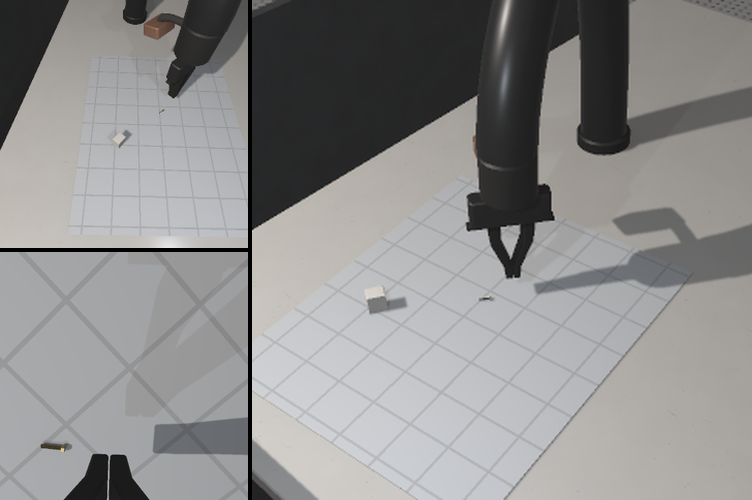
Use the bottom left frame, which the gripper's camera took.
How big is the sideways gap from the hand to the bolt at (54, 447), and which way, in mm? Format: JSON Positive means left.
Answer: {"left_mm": 39}
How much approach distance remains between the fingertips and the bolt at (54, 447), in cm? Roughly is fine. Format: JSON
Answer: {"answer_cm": 4}
